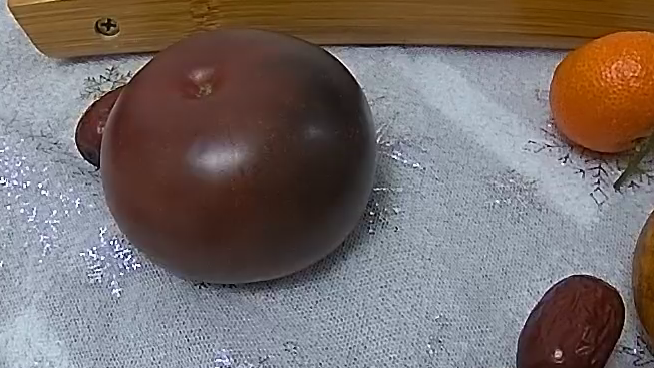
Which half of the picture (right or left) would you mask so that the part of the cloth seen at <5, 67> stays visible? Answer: right
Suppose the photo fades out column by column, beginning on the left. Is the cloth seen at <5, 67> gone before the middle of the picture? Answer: yes
